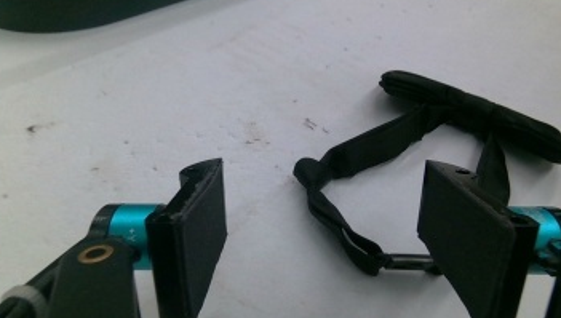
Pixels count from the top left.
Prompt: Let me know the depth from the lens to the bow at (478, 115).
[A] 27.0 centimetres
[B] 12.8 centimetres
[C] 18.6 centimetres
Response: [C]

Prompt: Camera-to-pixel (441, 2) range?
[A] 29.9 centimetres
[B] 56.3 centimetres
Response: [A]

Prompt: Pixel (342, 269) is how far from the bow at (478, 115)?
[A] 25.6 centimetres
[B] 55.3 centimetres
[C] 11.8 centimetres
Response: [C]

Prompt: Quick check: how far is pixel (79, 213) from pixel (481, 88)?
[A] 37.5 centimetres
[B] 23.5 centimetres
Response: [B]

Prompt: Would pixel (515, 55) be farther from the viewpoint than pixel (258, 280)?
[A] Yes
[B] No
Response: [A]

